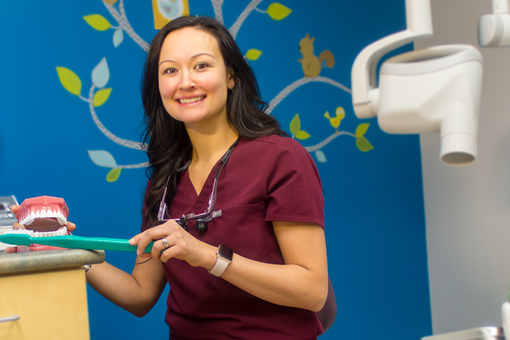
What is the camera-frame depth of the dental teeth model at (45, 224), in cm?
113.2
